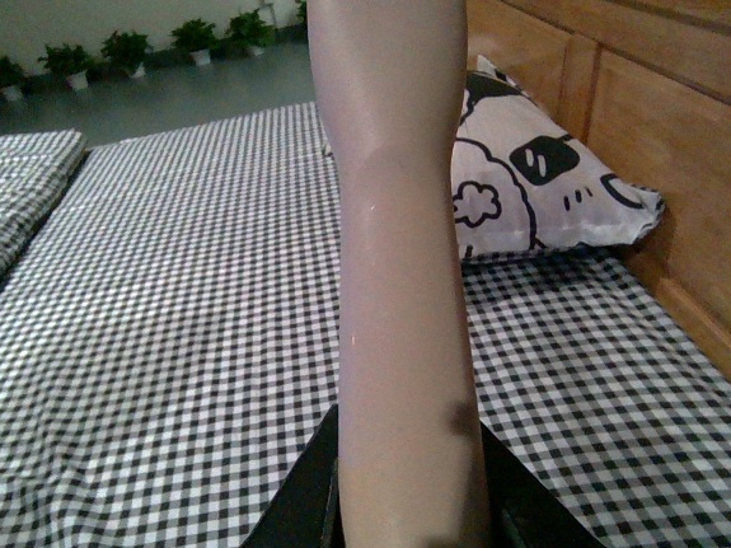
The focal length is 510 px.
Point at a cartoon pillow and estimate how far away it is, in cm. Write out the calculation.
Location: (532, 193)
Edges: (477, 258), (571, 137)
Span in pixels = √((571 - 477)² + (258 - 137)²) = 153 px
Real span ≈ 20.8 cm
Distance = focal length · real span / span in pixels = 510 · 20.8 / 153 = 69.3 cm
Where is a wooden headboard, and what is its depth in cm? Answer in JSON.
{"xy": [654, 82], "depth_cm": 57.5}
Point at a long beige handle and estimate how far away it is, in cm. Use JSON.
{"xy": [388, 57], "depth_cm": 10.7}
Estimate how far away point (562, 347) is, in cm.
60.1
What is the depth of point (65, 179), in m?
1.197
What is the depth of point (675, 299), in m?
0.606
